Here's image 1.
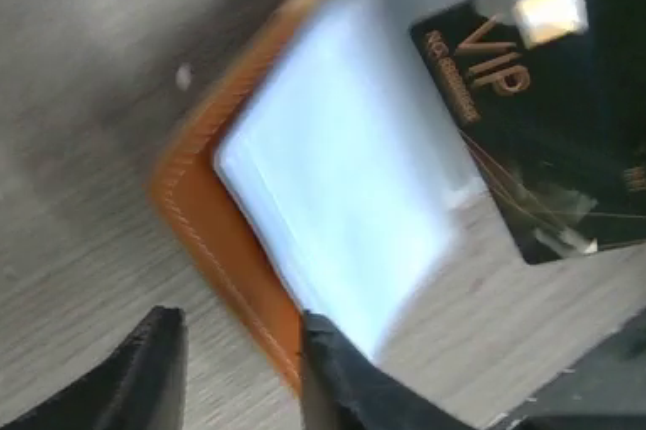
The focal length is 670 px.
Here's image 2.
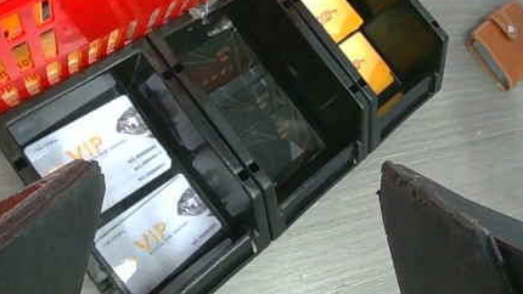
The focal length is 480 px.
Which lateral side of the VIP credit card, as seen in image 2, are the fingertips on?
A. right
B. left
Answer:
A.
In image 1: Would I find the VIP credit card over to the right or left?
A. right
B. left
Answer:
A.
